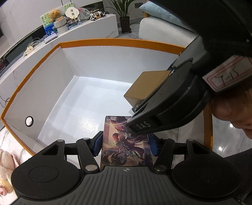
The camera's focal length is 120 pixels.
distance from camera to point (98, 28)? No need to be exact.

That's 108cm.

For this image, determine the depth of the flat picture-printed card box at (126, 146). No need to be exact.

It's about 12cm away.

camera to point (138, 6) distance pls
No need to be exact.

Point (138, 6) sits about 138cm away.

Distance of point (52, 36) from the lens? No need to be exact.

About 90cm.

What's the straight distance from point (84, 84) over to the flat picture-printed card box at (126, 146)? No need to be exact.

That's roughly 23cm.

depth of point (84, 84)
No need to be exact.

Estimated at 29cm.

